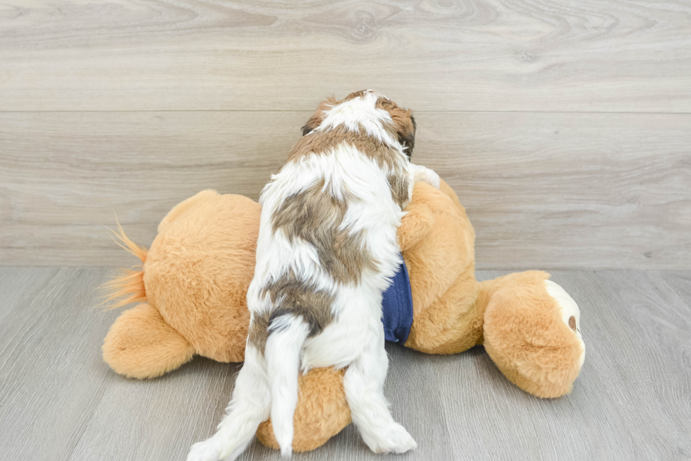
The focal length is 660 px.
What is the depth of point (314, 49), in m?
0.72
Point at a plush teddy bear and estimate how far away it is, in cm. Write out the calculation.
Pixel: (438, 291)
Opposite edges: (110, 287), (579, 319)
Size in pixels = √((579 - 110)² + (319 - 287)²) = 470 px
Real size ≈ 45.0 cm
Distance = focal length · real size / size in pixels = 660 · 45.0 / 470 = 63.2 cm
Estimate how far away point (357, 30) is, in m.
0.71
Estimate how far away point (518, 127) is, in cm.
75.7
